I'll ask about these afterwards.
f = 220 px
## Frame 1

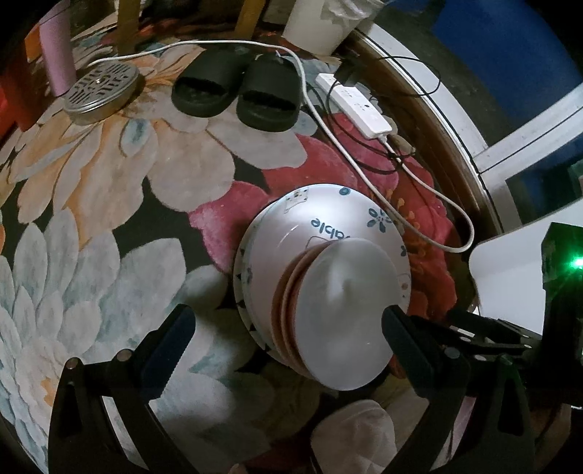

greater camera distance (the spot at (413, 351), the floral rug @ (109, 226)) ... The floral rug @ (109, 226)
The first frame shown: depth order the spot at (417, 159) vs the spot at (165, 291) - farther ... The spot at (417, 159)
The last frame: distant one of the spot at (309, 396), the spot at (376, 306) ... The spot at (309, 396)
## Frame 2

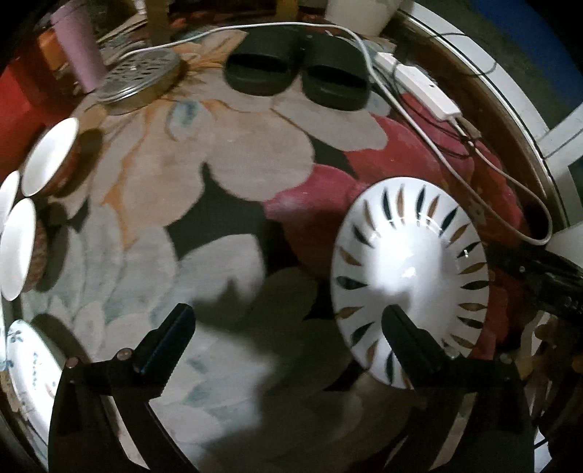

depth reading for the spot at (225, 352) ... 158 mm
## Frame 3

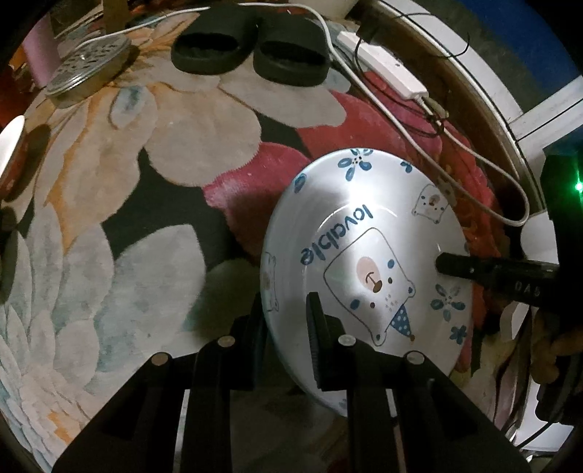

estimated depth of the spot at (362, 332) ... 138 mm
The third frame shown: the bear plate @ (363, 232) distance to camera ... 157 mm
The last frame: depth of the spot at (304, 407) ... 143 mm
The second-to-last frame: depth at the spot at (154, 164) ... 191 mm
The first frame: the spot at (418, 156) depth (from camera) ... 462 mm
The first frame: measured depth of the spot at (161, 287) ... 193 mm
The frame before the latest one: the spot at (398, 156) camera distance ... 240 mm
